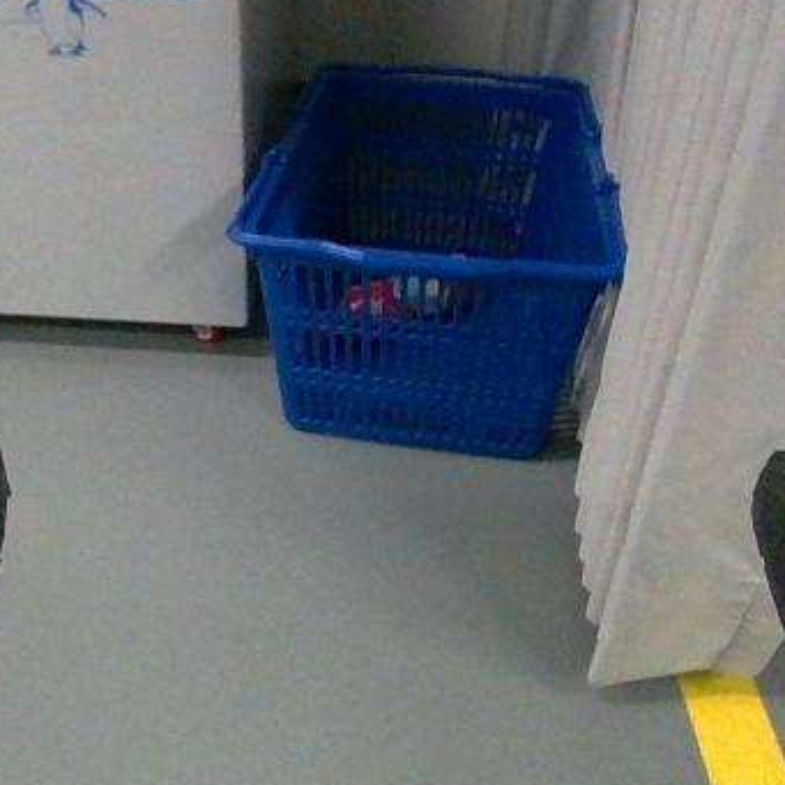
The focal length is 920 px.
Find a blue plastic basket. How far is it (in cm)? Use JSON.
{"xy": [431, 231], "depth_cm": 111.2}
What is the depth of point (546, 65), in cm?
104.6
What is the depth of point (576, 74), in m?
1.030
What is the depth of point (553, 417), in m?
0.924
